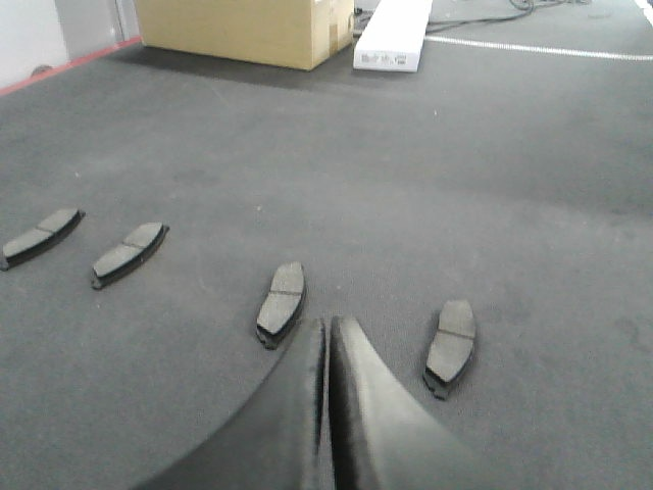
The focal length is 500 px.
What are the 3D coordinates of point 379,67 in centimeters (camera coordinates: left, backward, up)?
(-11.5, -110.6, 35.0)

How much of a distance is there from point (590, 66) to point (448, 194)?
2.261ft

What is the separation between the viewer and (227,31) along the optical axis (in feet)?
3.713

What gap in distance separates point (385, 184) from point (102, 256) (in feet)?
1.212

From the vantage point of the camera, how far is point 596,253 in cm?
57.1

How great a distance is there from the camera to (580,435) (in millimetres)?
388

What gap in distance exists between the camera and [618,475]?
0.362m

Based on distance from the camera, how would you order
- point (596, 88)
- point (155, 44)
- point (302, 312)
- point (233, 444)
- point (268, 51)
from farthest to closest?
1. point (155, 44)
2. point (268, 51)
3. point (596, 88)
4. point (302, 312)
5. point (233, 444)

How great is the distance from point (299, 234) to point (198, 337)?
18.4 centimetres

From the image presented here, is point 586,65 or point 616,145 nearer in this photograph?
point 616,145

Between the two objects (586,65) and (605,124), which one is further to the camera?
(586,65)

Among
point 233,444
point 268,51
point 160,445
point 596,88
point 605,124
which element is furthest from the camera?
point 268,51

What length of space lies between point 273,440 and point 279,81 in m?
1.039

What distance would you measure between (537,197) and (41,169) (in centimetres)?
69.4

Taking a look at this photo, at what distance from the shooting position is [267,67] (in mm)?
1132

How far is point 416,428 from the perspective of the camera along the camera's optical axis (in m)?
0.081

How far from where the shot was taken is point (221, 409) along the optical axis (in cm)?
40.7

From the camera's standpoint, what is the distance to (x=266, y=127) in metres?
0.861

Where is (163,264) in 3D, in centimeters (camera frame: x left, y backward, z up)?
(17.8, -55.6, -4.1)

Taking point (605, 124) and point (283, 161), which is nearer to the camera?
point (283, 161)

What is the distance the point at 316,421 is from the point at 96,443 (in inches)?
14.59

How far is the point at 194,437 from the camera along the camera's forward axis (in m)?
0.388

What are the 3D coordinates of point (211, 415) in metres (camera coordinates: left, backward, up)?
(0.091, -0.403, -0.150)
